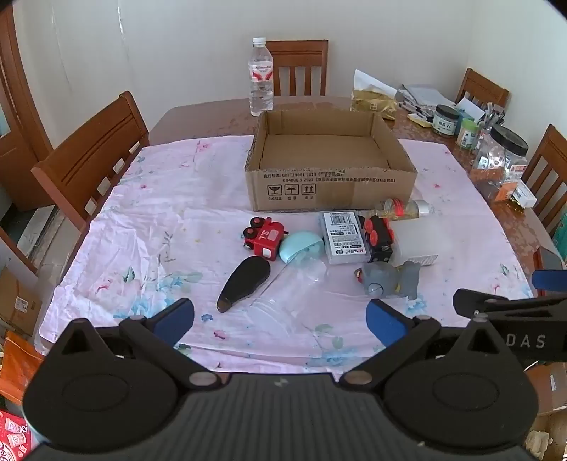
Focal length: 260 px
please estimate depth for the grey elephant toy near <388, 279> roughly 26.9 cm
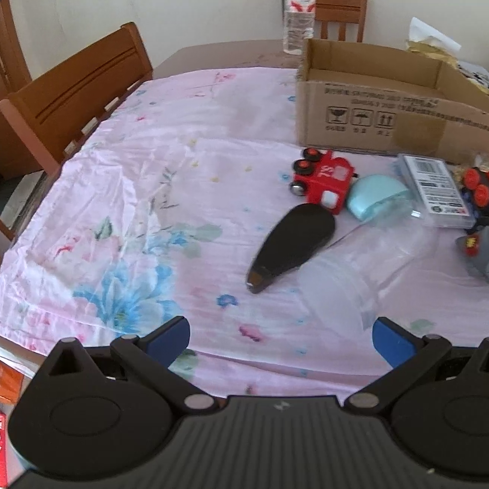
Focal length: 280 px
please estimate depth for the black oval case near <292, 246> roughly 19.1 cm
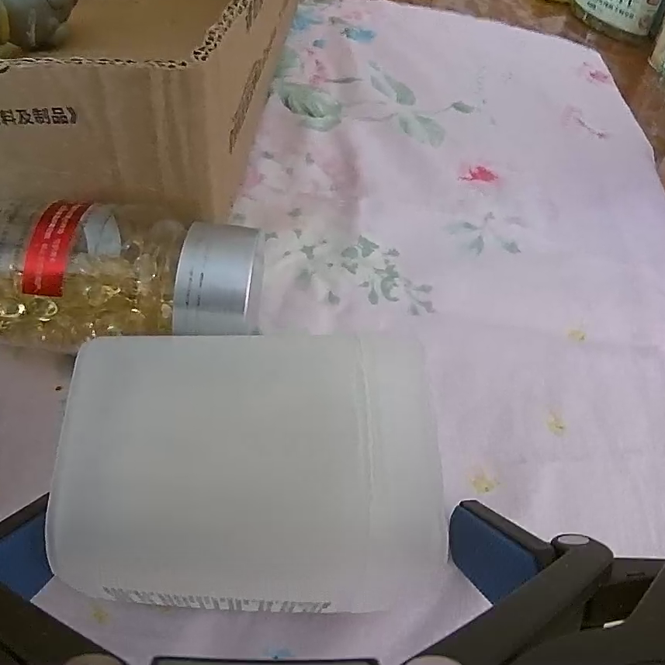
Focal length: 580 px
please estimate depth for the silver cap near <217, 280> roughly 14.4 cm
